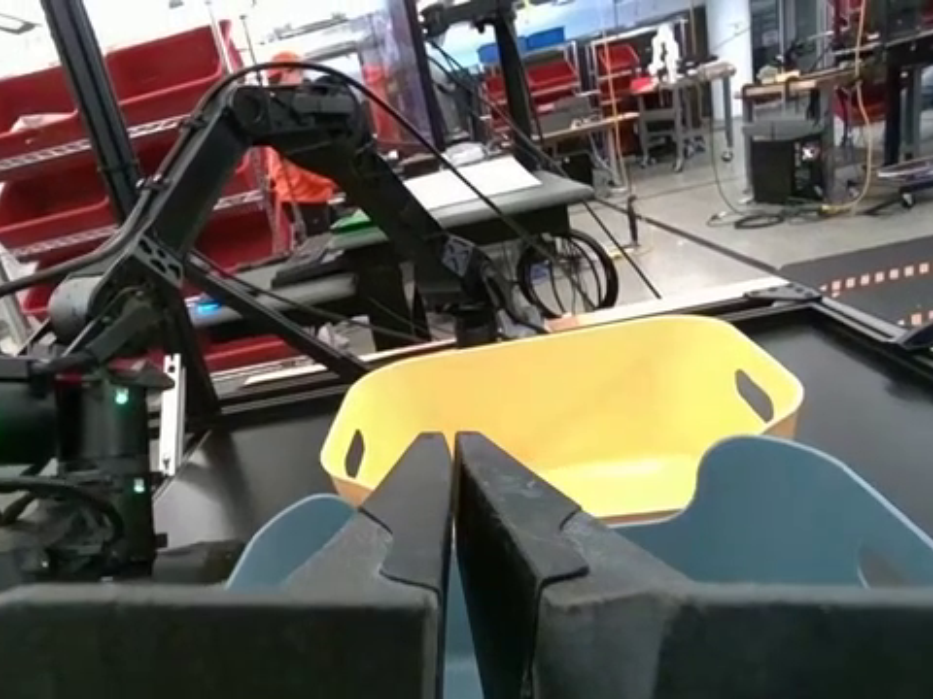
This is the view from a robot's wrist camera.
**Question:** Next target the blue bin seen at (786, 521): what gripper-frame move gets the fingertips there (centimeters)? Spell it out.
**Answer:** right by nineteen centimetres, down by thirteen centimetres, forward by seventeen centimetres

